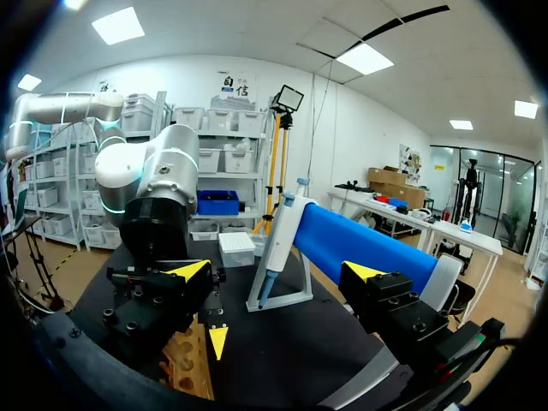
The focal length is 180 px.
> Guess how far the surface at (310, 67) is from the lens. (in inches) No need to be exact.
85 in.
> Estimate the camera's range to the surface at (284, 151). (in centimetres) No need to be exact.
Looks like 203 cm.
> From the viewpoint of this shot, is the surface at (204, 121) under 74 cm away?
No.
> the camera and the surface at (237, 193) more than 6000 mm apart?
No.
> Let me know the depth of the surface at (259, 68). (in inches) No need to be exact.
Looks like 81 in.
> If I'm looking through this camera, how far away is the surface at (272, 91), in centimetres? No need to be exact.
Estimated at 220 cm.
